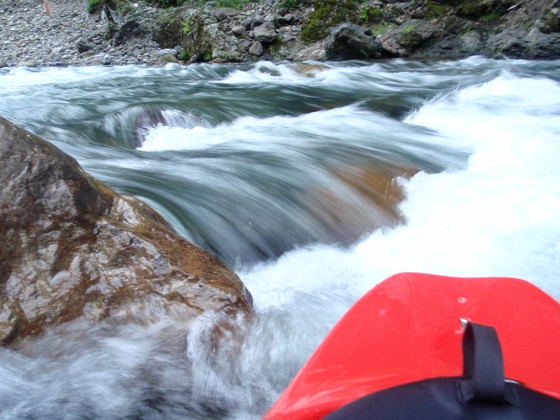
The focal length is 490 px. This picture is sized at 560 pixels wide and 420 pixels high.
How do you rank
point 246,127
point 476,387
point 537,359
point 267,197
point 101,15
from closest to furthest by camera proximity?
point 476,387 → point 537,359 → point 267,197 → point 246,127 → point 101,15

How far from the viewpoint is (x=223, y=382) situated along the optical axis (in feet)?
6.75

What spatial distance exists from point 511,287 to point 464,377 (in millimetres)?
779

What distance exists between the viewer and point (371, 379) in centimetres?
129

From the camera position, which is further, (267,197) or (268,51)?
(268,51)

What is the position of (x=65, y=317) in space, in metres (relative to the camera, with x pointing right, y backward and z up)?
(-0.95, -2.15, -0.48)

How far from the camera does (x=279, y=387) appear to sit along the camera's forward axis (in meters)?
2.11

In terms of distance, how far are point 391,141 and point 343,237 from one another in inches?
78.7

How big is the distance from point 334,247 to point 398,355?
197 centimetres

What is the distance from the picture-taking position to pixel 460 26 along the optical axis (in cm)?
995

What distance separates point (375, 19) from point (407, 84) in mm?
4489

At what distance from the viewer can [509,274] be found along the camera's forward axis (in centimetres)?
298

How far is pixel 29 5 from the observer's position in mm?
18938

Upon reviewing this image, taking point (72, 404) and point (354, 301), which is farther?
point (354, 301)

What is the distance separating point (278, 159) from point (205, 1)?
11.1 m

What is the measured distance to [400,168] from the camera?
4309mm

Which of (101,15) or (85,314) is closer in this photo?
(85,314)

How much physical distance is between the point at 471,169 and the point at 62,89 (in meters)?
6.79

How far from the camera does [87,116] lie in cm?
623

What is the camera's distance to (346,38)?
1005cm

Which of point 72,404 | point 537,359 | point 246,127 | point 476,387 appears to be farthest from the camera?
point 246,127

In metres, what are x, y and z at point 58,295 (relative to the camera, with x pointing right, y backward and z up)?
(-1.00, -2.20, -0.38)

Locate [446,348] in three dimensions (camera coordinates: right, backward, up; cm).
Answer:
(48, -140, -40)
